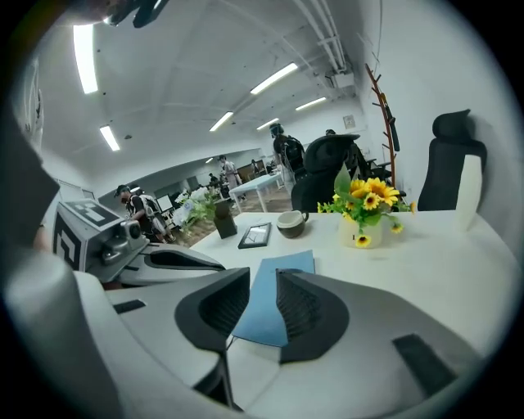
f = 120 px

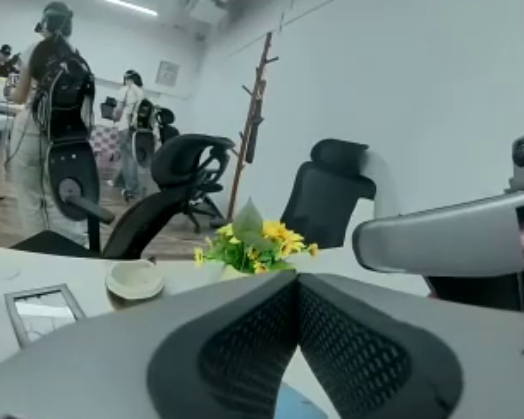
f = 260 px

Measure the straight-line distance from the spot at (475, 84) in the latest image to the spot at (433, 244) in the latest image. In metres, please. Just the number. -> 1.020
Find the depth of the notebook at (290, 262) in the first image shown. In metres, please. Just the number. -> 0.292
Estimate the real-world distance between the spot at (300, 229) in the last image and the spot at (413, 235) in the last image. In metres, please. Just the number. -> 1.234
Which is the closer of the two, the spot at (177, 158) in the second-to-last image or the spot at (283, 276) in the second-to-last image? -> spot at (283, 276) in the second-to-last image
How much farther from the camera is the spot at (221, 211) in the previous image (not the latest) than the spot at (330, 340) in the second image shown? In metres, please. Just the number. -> 0.452
